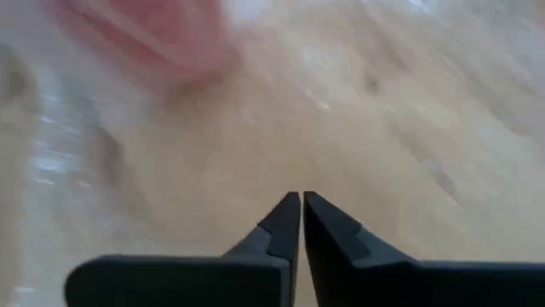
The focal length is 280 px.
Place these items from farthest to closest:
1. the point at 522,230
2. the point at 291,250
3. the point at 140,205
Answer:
the point at 140,205 > the point at 522,230 > the point at 291,250

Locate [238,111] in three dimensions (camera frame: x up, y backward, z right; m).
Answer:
(0.027, -0.163, -0.022)

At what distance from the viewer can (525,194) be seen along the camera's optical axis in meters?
0.126

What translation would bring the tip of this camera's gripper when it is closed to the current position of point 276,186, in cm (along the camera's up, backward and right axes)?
(0.3, -3.8, -0.9)

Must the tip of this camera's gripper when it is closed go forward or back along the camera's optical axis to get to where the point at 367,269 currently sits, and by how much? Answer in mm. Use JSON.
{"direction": "back", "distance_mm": 64}

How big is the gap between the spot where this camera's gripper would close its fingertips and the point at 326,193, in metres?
0.036

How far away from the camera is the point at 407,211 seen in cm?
13.3

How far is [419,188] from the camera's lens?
134mm

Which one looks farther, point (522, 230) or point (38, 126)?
point (38, 126)

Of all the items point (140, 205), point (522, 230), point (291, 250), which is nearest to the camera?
point (291, 250)

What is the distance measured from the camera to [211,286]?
3.6 centimetres

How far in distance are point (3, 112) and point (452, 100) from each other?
0.972 feet

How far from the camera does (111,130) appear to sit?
0.177 metres

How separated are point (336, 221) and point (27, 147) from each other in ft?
0.714

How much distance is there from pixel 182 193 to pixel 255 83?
7.7 centimetres

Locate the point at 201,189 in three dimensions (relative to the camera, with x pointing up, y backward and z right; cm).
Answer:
(-1.9, -15.5, -4.1)

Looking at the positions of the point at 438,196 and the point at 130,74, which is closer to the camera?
the point at 438,196

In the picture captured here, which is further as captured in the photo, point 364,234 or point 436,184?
point 436,184

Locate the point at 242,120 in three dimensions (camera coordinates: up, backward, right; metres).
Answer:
(0.021, -0.161, -0.019)

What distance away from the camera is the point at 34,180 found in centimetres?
17.8

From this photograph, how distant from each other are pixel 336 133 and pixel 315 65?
1.74 inches

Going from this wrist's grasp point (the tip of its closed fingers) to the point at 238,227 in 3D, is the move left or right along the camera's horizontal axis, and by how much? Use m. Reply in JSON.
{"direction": "left", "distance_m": 0.029}

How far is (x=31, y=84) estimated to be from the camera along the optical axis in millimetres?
202

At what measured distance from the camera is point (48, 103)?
19.3 cm

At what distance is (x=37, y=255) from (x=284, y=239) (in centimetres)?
17.8

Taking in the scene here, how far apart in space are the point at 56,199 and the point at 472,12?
0.890ft

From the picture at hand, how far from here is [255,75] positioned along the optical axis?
168 mm
